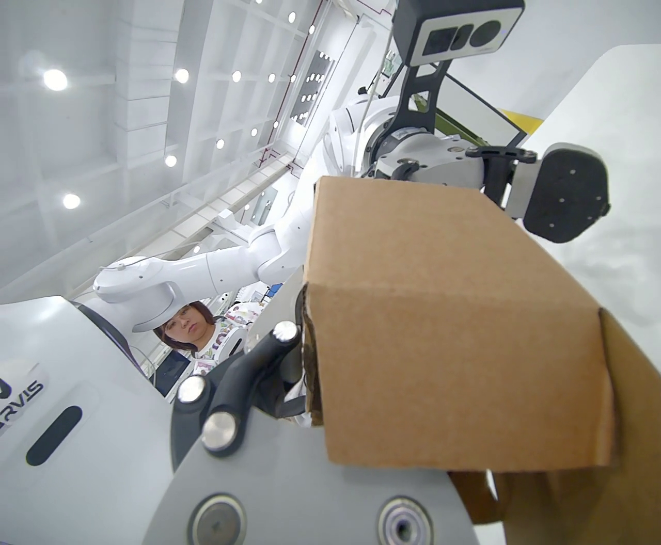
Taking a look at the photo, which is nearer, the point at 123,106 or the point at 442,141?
the point at 442,141

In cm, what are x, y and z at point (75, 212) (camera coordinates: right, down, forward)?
(-361.9, -63.6, 333.3)

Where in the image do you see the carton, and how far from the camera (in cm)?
[443,320], 5.5 cm

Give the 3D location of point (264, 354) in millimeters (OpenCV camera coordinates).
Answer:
(-18, 29, 73)

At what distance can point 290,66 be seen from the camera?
558.8 cm

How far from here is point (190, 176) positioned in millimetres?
5158

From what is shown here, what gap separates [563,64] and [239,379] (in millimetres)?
1798

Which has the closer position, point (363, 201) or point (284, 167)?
point (363, 201)

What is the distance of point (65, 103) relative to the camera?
258.5cm

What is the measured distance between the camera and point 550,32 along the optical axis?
121.4 cm

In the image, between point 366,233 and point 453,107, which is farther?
point 453,107

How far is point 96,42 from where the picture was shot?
2537mm

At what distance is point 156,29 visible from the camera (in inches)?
121.95

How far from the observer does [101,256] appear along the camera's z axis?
4.024 m

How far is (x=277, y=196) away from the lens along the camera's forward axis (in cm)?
631.1

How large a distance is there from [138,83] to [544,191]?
4979 mm

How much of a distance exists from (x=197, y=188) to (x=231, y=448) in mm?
6307

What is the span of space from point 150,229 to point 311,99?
4.624 meters
